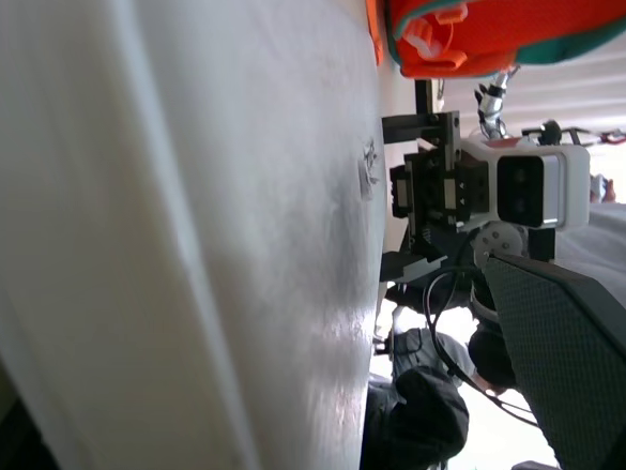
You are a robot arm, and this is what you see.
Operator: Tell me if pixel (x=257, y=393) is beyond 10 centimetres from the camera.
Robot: No.
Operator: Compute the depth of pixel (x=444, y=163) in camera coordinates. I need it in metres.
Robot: 0.262 metres.
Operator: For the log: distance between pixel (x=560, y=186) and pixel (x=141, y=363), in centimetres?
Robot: 21.7 centimetres.
